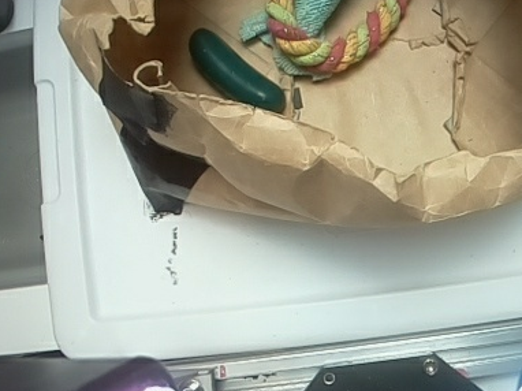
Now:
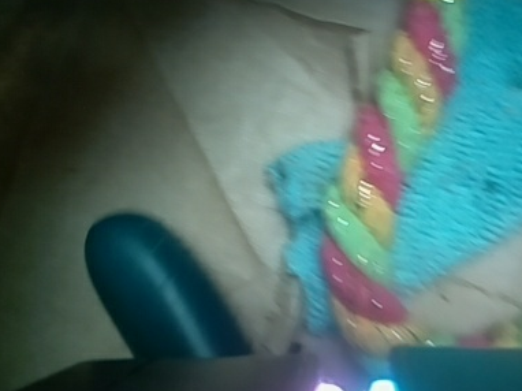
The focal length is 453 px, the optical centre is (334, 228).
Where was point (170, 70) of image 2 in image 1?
[202, 11]
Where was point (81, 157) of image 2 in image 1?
[182, 59]
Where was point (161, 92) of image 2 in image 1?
[202, 20]
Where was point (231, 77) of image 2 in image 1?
[227, 3]
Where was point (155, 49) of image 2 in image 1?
[192, 6]
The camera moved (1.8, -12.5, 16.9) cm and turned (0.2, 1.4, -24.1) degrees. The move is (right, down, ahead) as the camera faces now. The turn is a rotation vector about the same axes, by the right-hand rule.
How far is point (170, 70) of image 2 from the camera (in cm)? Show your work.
In image 1: (202, 11)
Lens distortion: small
With the camera's turn undone = (202, 11) rotated by (-0.2, -1.4, 24.1) degrees = (291, -25)
Parallax in x = 291 − 170 = 121 px
Pixels from centre = 291 − 334 = -43 px
Depth = (focal length × move right − pixels from centre × move ahead) ÷ parallax = (453 × 1.8 − (-43) × 16.9) ÷ 121 = (815.4 − (-726.7)) ÷ 121 = 1542.1 ÷ 121 = 12.7 cm
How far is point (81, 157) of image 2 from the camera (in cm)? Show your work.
In image 1: (182, 59)
Lens distortion: too large to triangulate
Estimated depth ≈ 12.5 cm
